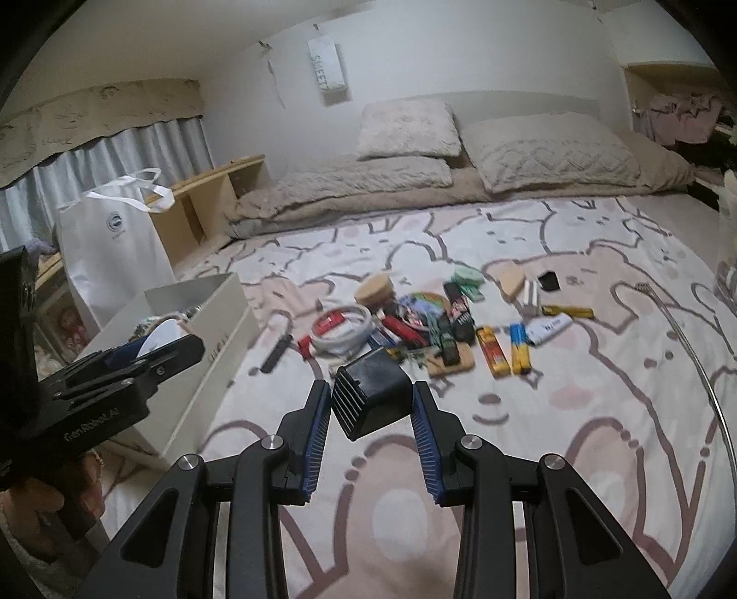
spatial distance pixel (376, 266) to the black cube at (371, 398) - 48.2 centimeters.
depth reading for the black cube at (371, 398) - 10.1 centimeters.
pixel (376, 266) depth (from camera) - 56.5 centimeters.
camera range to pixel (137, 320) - 43.0 centimeters.
